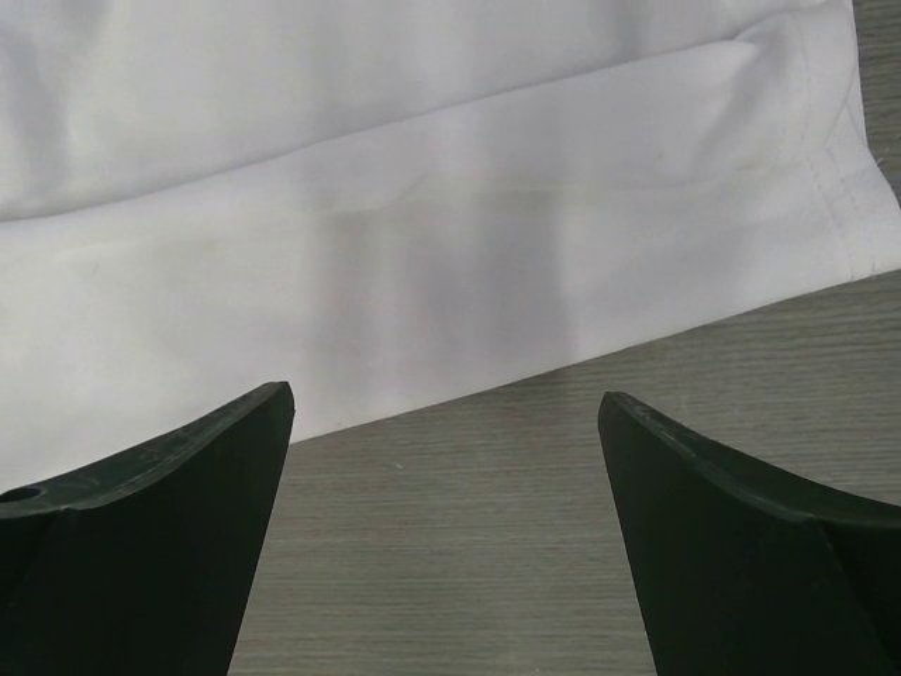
Along the line the hand is pointing, how far ahead of the fingertips does the white cloth at (392, 207) lie? Report lengths in cm.
=> 8.5 centimeters more.
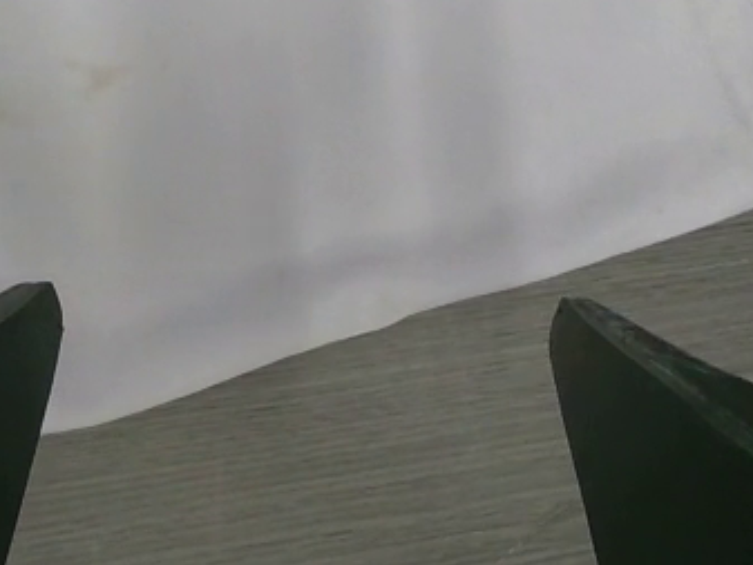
Along the line the hand is pointing, how far ahead of the fingertips does the white cloth at (280, 16) lie? Report lengths in cm.
=> 12.8 centimeters more.
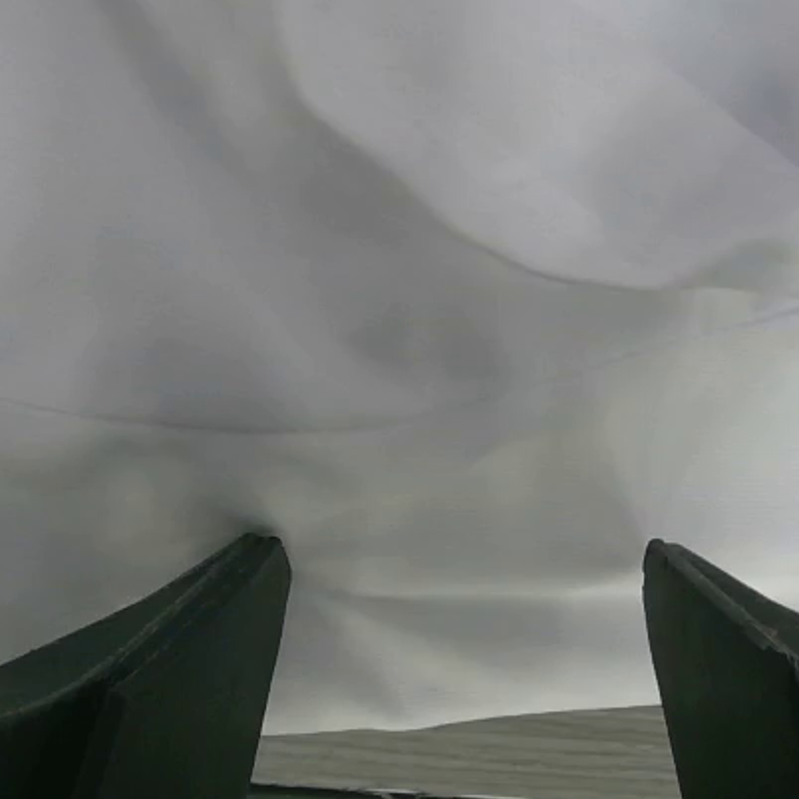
Along the line the hand is pointing, how far ahead of the fingertips does the white cloth at (466, 287) lie? Report lengths in cm.
=> 3.3 centimeters more.
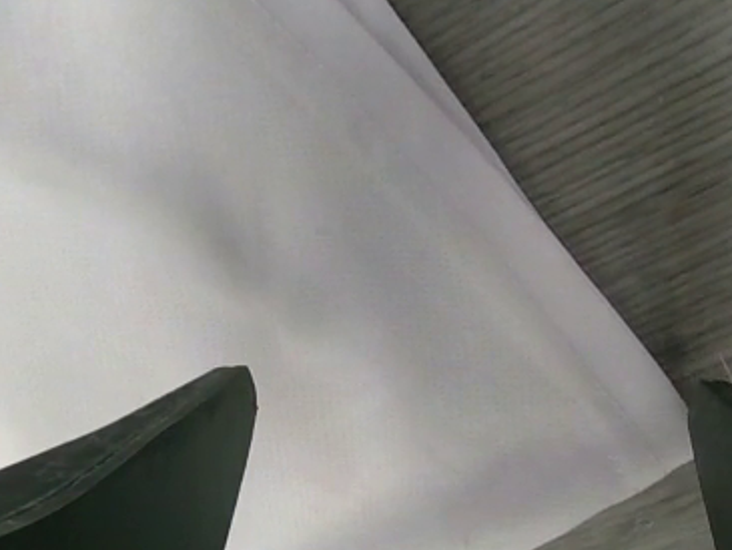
Along the line the hand is pointing, how far ahead of the fingertips does the white cloth at (151, 143) lie? Report lengths in cm.
=> 4.1 centimeters more.
